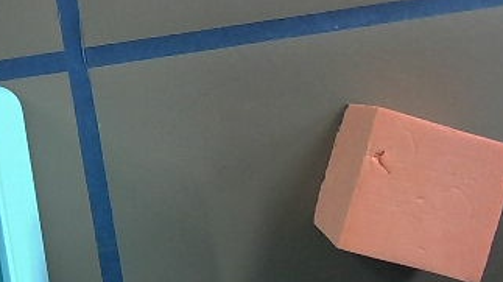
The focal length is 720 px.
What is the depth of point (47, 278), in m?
0.35
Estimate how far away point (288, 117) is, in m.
0.35
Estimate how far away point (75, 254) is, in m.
0.35
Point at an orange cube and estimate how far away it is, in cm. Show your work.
Location: (413, 192)
Edge pixels: (328, 168), (498, 218)
Size in pixels = sqrt((498 - 328)**2 + (218 - 168)**2) = 177 px
Physical size ~ 7.7 cm
Distance = focal length * physical size / size in pixels = 720 * 7.7 / 177 = 31.3 cm
